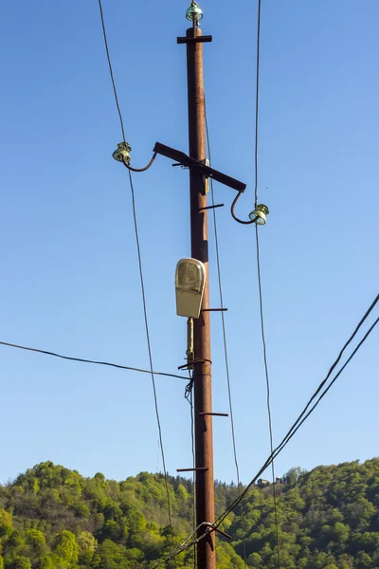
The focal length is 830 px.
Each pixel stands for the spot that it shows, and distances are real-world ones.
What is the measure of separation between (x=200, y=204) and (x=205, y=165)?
16.1 inches

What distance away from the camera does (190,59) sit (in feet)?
29.1

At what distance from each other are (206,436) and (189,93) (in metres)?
3.63

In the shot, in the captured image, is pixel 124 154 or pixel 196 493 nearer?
pixel 196 493

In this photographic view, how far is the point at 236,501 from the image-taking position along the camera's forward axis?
8.22 m

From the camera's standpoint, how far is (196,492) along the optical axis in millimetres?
7562

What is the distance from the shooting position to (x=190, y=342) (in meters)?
7.84

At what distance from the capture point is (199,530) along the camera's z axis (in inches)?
293

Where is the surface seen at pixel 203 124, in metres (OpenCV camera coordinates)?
(0.14, -1.66, 8.59)

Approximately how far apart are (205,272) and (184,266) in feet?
0.76

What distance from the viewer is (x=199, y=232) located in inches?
321

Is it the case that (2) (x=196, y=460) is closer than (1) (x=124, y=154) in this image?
Yes

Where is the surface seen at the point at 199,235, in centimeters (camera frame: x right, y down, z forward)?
(10, -48, 815)

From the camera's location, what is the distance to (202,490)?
748 centimetres

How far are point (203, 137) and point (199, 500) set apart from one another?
362cm

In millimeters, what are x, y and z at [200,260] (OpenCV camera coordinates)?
(106, -235, 8062)

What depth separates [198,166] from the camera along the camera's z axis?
328 inches

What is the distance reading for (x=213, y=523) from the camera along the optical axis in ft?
24.4

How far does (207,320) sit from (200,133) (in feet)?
6.54

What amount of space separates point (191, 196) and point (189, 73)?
1.47m
